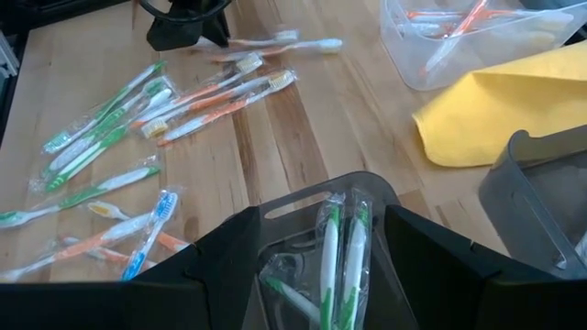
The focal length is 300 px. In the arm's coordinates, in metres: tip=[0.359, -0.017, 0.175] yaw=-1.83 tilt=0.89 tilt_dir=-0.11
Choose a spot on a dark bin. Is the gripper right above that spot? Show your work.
Dark bin: at (320, 266)
Spot straight below the gripper: (343, 272)
Offset right in the image ≈ -0.017 m
Offset up in the image ≈ 0.007 m
Image right, in the arm's axes = (cos(yaw), sin(yaw)) = (cos(-1.83), sin(-1.83)) = (-0.256, -0.967)
Image up, in the arm's axes = (-sin(yaw), cos(yaw)) = (0.967, -0.256)
Move = offset right × image right + offset up × image up = -0.017 × (-0.256, -0.967) + 0.007 × (0.967, -0.256) = (0.011, 0.015) m
New position = tip + move = (0.359, -0.017) + (0.011, 0.015) = (0.370, -0.002) m
Length of the move = √(0.011² + 0.015²) = 0.019 m
Lined up (within 0.02 m)? 0.019 < 0.02, so yes
